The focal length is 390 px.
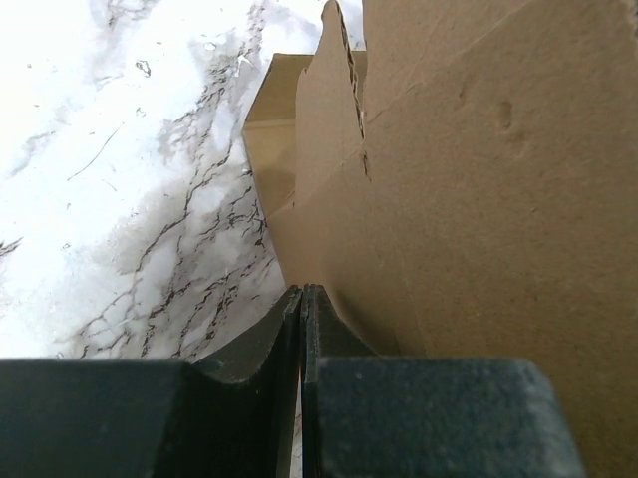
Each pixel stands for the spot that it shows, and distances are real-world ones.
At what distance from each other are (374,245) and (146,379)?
8.9 cm

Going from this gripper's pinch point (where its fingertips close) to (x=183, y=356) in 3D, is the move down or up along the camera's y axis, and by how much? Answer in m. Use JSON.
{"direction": "down", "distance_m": 0.034}

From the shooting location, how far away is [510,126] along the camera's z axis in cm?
6.6

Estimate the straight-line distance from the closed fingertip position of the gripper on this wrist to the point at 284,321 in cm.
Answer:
4.7

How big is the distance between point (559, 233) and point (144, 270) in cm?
16.8

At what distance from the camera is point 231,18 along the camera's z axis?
0.749 feet

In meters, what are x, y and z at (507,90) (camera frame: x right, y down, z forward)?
(0.031, -0.026, 0.065)

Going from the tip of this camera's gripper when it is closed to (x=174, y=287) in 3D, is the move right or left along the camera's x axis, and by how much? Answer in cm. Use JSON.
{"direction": "left", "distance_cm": 6.3}

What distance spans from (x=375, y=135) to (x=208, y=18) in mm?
172

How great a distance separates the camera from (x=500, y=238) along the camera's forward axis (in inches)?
2.88

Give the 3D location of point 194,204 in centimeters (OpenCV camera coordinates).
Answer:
(-6.5, -2.0, 19.8)

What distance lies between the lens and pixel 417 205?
9.3cm

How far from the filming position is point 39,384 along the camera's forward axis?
0.106ft

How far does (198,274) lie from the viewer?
7.58 inches

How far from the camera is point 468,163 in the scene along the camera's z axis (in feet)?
0.250

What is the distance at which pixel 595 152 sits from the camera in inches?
2.19

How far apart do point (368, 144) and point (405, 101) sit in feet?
0.066

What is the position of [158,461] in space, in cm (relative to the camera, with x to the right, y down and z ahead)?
(-1.2, 1.6, 2.9)

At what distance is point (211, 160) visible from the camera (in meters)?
0.206

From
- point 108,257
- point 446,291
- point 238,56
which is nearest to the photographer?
point 446,291

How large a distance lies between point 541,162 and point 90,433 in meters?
0.069

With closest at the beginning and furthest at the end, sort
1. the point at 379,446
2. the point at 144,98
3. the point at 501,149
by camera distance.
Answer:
the point at 379,446 → the point at 501,149 → the point at 144,98

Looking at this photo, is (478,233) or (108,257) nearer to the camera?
(478,233)

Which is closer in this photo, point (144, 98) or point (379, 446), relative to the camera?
point (379, 446)

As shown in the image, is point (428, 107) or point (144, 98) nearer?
point (428, 107)

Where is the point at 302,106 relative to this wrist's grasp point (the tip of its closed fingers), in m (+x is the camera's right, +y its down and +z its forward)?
(-0.001, -0.074, 0.008)

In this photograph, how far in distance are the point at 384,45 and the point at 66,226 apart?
0.149 m
